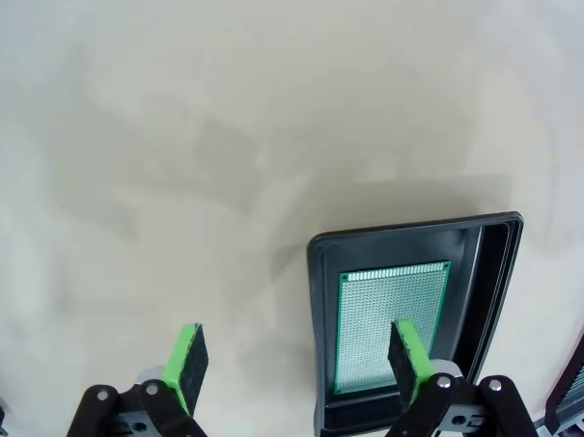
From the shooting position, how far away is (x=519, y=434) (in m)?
0.066

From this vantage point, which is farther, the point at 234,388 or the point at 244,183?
the point at 234,388

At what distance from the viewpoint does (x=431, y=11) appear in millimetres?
162

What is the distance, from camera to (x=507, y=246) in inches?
7.71

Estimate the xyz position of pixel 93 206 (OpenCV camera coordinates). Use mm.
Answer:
(-121, -7, 187)

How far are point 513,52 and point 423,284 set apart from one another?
17.1 cm

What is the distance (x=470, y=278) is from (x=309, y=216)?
13.3cm

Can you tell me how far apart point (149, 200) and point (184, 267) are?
0.048 meters

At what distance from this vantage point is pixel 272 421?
27.7cm

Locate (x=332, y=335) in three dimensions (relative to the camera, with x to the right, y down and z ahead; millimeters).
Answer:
(29, 84, 239)

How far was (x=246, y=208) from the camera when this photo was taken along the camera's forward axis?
0.198 meters

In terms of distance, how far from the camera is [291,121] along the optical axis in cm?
18.1

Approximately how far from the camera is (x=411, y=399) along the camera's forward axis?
101mm

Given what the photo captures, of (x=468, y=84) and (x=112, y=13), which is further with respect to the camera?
(x=468, y=84)

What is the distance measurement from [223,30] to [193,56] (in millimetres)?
21

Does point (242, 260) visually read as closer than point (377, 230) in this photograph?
No

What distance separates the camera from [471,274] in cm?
23.0
